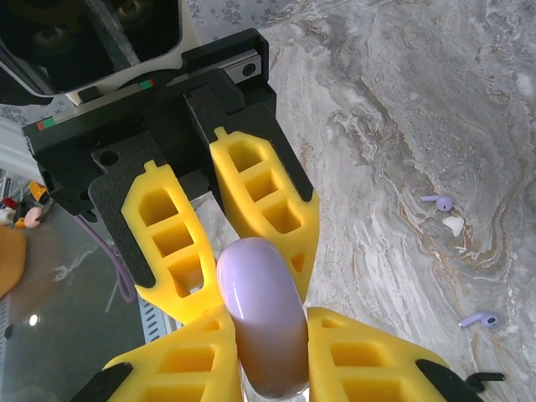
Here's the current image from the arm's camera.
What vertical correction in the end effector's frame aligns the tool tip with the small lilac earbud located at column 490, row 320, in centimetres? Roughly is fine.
Down 14 centimetres
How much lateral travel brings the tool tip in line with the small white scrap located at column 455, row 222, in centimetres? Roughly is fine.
Right 19 centimetres
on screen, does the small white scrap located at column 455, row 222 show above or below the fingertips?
Above
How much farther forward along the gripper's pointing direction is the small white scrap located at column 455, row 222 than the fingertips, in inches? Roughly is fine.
9 inches
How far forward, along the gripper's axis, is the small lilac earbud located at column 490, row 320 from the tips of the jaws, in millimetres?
143 millimetres
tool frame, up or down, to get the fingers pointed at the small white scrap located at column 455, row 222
Down
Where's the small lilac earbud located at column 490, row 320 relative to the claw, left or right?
Right
